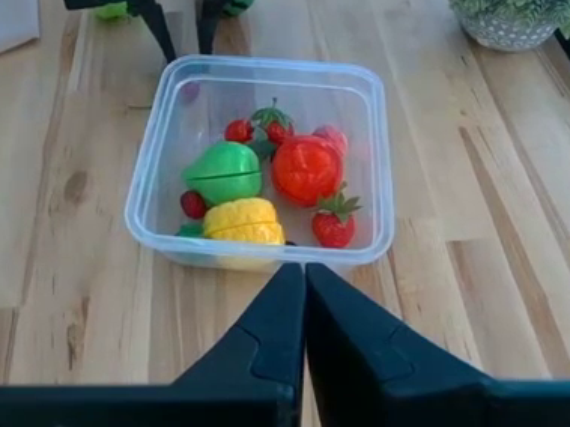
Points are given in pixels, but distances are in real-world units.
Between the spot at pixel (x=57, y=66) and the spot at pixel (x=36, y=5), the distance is 0.092 m.
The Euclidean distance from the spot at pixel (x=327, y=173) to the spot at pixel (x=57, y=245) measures 0.209 m.
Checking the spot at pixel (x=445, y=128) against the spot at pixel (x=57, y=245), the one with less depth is the spot at pixel (x=57, y=245).
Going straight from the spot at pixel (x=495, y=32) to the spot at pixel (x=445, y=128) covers 0.113 m.
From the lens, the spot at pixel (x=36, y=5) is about 0.492 m away.
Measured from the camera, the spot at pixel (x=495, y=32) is 0.466 m away.
